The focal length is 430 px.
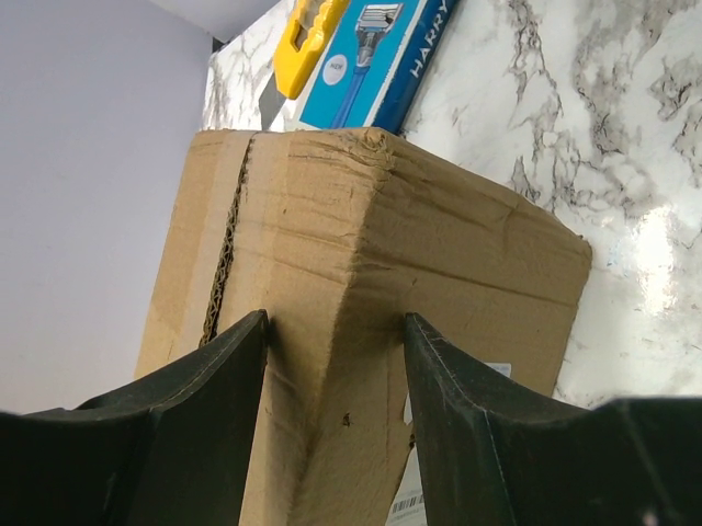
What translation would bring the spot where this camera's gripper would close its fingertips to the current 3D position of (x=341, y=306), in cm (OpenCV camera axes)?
(0.3, -0.8, -2.7)

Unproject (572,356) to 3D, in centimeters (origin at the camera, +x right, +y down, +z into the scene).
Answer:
(12.4, 5.0, 24.2)

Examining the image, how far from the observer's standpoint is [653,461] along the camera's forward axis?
31mm

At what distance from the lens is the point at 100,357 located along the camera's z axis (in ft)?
1.77

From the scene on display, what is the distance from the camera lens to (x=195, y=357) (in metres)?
0.10

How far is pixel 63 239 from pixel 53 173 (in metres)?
0.08

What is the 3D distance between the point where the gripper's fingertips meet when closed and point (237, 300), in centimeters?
4.1

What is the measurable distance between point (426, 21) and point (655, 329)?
26.6cm

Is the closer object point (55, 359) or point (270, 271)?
point (270, 271)

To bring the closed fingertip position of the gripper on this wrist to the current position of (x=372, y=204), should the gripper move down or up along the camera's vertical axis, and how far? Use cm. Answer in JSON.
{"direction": "up", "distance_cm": 3.7}

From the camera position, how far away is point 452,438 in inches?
2.97

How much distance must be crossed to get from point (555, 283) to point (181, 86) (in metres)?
0.64

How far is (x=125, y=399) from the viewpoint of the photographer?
0.08 m

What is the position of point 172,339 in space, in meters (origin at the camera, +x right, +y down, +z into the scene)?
(-0.085, 0.033, 0.199)

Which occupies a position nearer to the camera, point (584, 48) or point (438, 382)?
point (438, 382)

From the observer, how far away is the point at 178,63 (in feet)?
2.13

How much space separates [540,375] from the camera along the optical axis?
224mm

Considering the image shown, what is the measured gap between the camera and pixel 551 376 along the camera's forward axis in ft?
0.78

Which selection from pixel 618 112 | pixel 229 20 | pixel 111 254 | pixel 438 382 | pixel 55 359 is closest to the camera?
pixel 438 382

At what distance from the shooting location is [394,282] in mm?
134

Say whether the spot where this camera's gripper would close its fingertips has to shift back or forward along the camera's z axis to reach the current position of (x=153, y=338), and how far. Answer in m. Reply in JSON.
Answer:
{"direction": "forward", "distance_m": 0.068}

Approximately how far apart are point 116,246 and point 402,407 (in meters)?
0.54

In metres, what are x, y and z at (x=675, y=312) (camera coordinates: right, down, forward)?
(0.160, 0.022, 0.212)

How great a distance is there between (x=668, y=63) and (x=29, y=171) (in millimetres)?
613

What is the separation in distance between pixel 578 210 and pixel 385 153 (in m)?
0.18

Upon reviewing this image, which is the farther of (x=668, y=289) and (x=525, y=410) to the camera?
(x=668, y=289)

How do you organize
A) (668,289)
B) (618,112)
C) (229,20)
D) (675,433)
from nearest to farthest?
(675,433)
(668,289)
(618,112)
(229,20)
